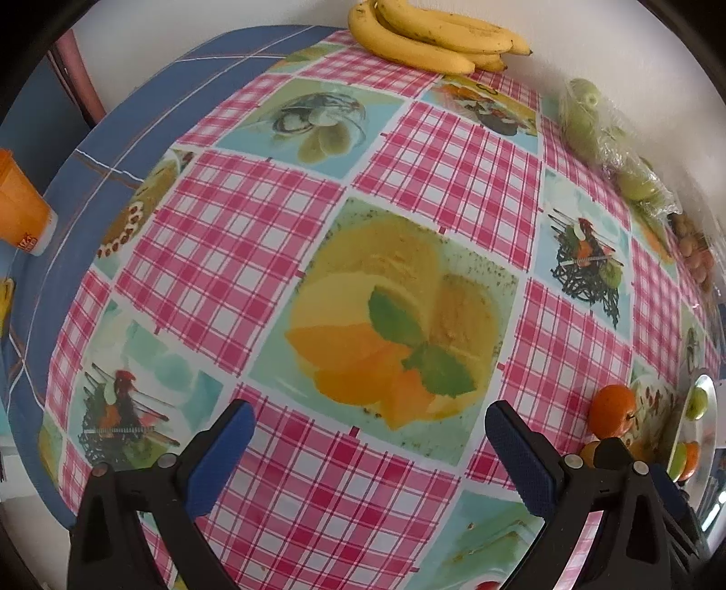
Input: How long would a straight line from the surface at x=468, y=198 to the surface at x=557, y=395 be?
1) 21.2 centimeters
2) 13.9 centimeters
Output: 2
Input: Figure out whether the surface at x=483, y=446 or the surface at x=506, y=296 is nearer the camera.
1) the surface at x=483, y=446
2) the surface at x=506, y=296
Output: 1
Input: How far away from the viewer does the surface at x=571, y=429 sit?
1) 24.2 centimeters
2) 7.2 centimeters
3) 13.2 centimeters
4) 4.0 centimeters
Output: 3
Input: I need to know: is the surface at x=278, y=315 nearer the camera than the surface at x=468, y=198 is?
1) Yes
2) No
Output: 1
